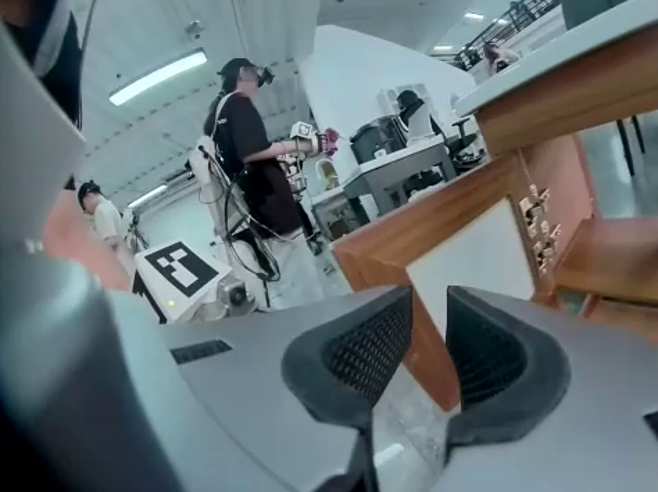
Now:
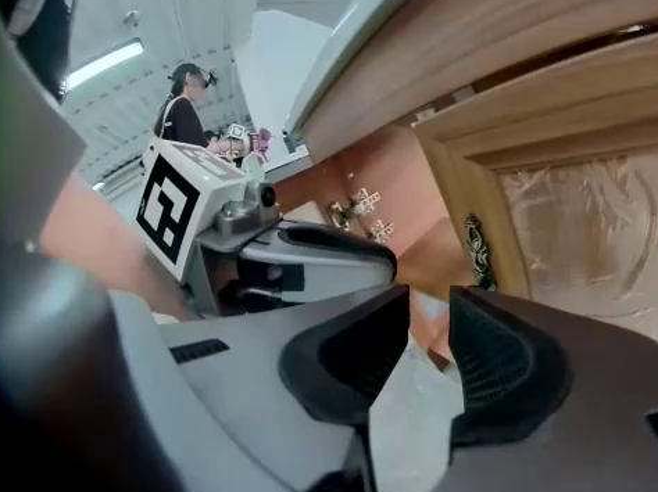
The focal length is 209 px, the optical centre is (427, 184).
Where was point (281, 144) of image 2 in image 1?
[348, 146]
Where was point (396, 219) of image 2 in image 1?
[561, 219]
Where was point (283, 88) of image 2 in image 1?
[346, 98]
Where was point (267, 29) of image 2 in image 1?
[328, 44]
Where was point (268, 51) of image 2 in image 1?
[329, 64]
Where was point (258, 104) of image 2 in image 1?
[324, 113]
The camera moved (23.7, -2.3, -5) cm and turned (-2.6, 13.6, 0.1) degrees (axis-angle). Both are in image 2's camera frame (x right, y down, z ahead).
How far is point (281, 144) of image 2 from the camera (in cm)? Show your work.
Same point in image 1: (348, 146)
Lens distortion: too large to triangulate
Depth ≈ 236.3 cm
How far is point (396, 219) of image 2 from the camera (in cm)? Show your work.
Same point in image 1: (561, 219)
Lens distortion: too large to triangulate
Depth ≈ 48.7 cm
